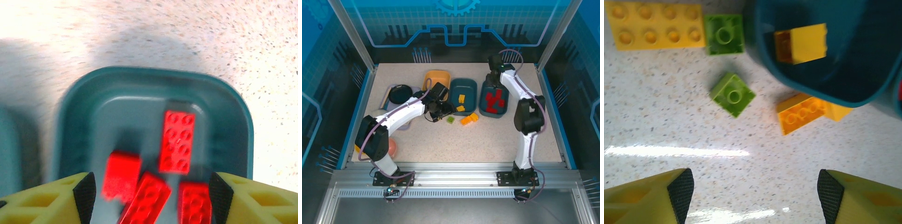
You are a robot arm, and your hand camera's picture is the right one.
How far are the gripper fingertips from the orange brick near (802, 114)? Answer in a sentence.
Measured from the fingertips, the orange brick near (802, 114) is 13.7 cm away.
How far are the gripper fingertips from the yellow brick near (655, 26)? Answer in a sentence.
Measured from the fingertips, the yellow brick near (655, 26) is 12.7 cm away.
